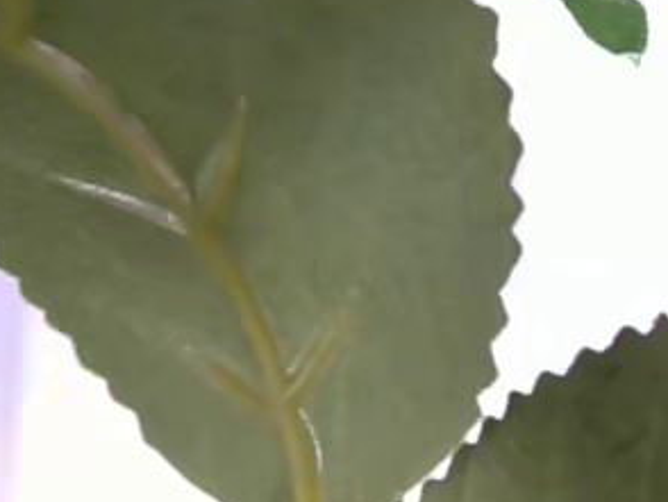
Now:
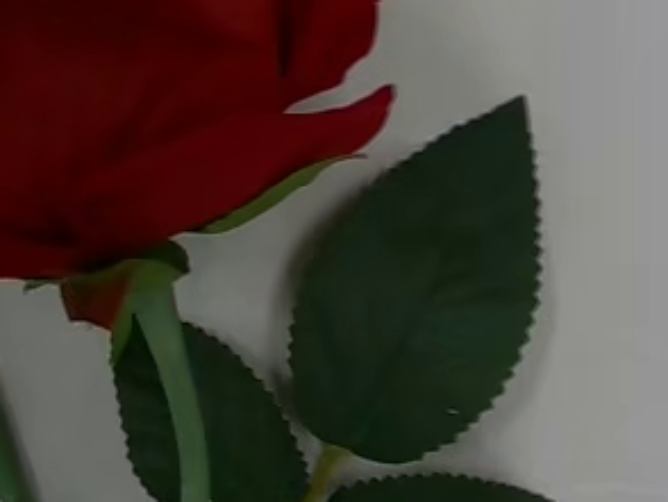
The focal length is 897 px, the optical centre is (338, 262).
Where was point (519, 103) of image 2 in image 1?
out of view
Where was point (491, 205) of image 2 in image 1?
out of view
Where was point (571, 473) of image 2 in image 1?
out of view
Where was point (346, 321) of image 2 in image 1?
out of view
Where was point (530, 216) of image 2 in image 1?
out of view
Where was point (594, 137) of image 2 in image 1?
out of view
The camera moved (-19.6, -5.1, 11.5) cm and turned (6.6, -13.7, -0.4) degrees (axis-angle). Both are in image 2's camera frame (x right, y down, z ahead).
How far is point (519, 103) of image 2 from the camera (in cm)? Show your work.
Same point in image 1: out of view, so can't triangulate
Depth by eye: about 16.9 cm
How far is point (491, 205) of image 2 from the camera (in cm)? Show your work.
Same point in image 1: out of view, so can't triangulate
Depth by eye: about 17.2 cm
